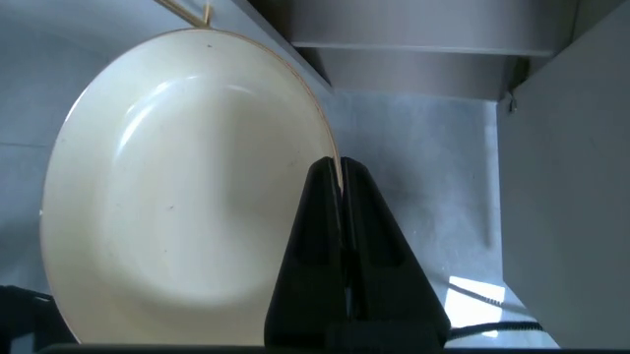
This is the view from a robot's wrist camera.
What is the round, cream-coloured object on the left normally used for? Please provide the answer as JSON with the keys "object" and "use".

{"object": "plate", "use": "serving or holding food"}

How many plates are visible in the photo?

One plate

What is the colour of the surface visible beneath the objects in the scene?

Grey

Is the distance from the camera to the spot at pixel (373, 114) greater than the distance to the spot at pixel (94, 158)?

Yes

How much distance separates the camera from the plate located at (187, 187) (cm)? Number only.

16.5

